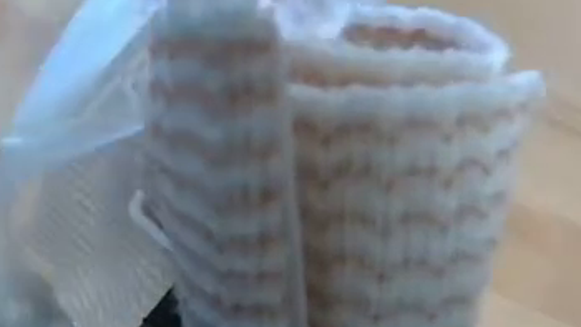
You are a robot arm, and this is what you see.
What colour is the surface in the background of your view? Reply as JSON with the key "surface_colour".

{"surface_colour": "light tan"}

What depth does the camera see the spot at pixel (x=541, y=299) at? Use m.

About 0.26 meters.

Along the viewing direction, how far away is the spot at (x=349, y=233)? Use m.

About 0.06 meters from the camera.

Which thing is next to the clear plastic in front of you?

A rolled, ribbed white fabric with brownish stripes is next to the clear plastic.

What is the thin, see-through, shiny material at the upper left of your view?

Clear plastic wrapping

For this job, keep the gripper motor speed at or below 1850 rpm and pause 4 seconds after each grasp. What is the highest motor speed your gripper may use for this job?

My gripper motor may run at up to 1850 rpm.

